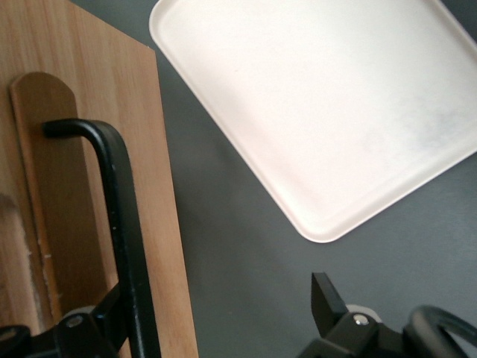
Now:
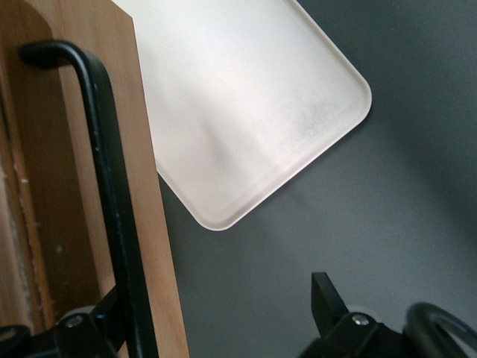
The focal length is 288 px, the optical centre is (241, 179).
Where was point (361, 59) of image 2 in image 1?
out of view
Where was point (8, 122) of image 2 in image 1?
moved
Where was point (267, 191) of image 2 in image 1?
[377, 203]
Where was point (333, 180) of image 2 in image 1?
[455, 196]
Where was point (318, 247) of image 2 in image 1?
[431, 266]
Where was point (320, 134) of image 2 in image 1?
[445, 146]
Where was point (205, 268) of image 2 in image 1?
[301, 278]
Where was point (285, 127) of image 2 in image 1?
[404, 136]
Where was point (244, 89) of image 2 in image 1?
[360, 94]
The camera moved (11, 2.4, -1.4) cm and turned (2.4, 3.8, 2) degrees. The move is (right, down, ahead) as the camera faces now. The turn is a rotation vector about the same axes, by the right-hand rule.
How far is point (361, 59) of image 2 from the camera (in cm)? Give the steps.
In image 1: out of view, so can't triangulate
Depth by eye ≈ 33.3 cm
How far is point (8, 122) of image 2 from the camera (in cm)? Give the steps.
In image 1: it moved, so can't triangulate
Depth by eye ≈ 11.0 cm
